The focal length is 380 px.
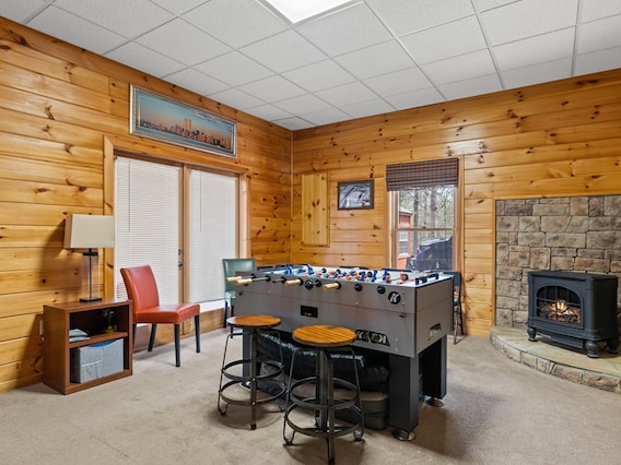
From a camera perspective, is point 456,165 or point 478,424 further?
point 456,165

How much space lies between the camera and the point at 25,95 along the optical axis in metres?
3.08

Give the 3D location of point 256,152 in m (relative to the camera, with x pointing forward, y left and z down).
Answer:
(5.53, 0.80, -1.18)

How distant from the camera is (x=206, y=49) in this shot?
137 inches

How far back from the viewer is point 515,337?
4.07 m

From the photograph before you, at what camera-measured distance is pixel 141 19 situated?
298 cm

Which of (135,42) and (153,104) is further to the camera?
(153,104)

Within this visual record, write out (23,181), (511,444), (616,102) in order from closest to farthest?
(511,444)
(23,181)
(616,102)

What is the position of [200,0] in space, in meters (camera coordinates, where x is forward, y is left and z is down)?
(2.77, 0.82, -1.72)

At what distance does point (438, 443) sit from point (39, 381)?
319cm

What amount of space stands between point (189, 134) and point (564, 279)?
4.27 metres

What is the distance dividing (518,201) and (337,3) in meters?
3.05

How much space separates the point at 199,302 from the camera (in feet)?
15.9

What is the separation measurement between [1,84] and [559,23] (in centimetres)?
453

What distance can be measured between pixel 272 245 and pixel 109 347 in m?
3.00

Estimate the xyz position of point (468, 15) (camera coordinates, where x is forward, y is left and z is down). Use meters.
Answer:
(3.02, -1.24, -1.70)

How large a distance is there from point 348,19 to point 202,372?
129 inches

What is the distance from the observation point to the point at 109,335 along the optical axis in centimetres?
321

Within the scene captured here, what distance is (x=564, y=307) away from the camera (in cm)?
373

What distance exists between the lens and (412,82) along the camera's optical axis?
4297 mm

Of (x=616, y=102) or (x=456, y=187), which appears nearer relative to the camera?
(x=616, y=102)

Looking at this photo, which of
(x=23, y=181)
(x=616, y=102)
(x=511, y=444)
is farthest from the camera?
(x=616, y=102)

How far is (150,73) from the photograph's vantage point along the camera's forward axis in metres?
4.01
